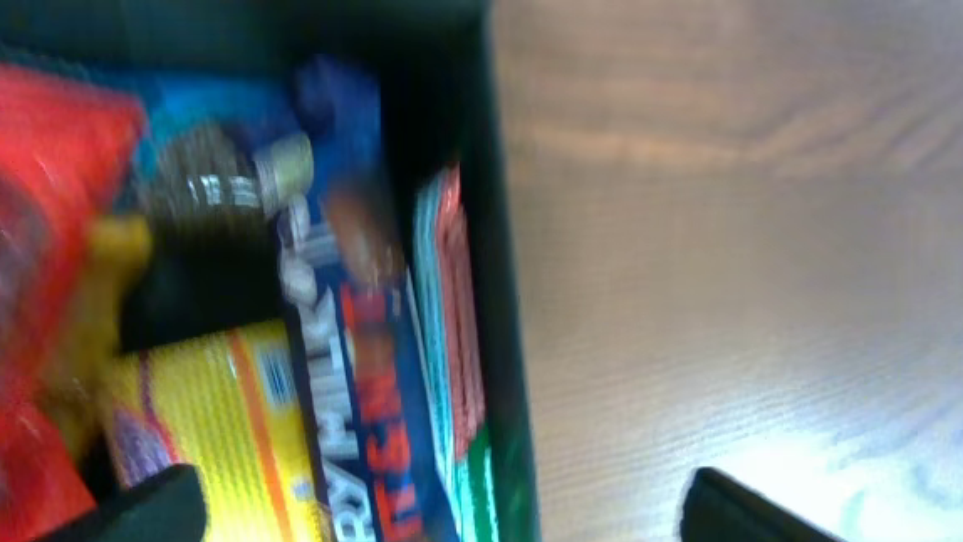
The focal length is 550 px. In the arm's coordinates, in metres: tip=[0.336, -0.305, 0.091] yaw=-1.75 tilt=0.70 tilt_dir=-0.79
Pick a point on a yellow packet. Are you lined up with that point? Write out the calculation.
Yellow packet: at (202, 410)
Going straight down, the gripper lands at: (383, 468)
Error right in the image ≈ -0.036 m
Error up in the image ≈ 0.012 m
Image right, in the arm's axes = (cos(yaw), sin(yaw)) = (cos(-1.75), sin(-1.75)) = (-0.178, -0.984)
Image up, in the arm's axes = (-sin(yaw), cos(yaw)) = (0.984, -0.178)
Move = error right * image right + error up * image up = -0.036 * (-0.178, -0.984) + 0.012 * (0.984, -0.178) = (0.018, 0.033) m
New position = tip + move = (0.336, -0.305) + (0.018, 0.033) = (0.354, -0.272) m
Distance to move = sqrt(0.018^2 + 0.033^2) = 0.038 m
Lined up (within 0.02 m)? 0.038 >= 0.02, so no
